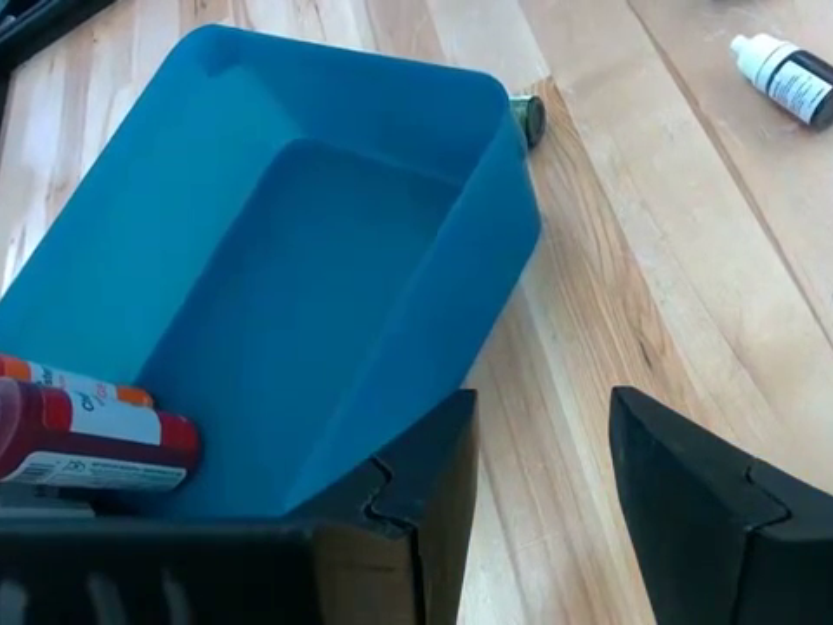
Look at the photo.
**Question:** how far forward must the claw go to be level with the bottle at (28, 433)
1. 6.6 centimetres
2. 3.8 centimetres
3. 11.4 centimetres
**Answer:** 1. 6.6 centimetres

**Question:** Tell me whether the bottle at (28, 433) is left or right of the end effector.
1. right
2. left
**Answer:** 2. left

